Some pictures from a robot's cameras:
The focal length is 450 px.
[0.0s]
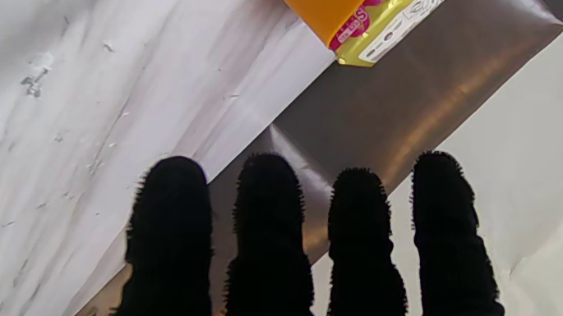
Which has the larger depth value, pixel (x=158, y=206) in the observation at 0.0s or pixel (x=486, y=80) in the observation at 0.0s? Pixel (x=486, y=80) in the observation at 0.0s
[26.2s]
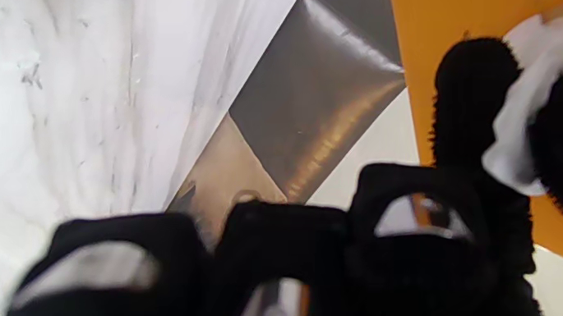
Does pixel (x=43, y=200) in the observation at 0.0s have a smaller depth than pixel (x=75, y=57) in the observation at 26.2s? No
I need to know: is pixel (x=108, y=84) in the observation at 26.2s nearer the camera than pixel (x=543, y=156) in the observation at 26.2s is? No
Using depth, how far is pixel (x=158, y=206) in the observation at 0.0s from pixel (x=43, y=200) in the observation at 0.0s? 9.9 inches
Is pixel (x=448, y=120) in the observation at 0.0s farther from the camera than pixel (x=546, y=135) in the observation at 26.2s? Yes
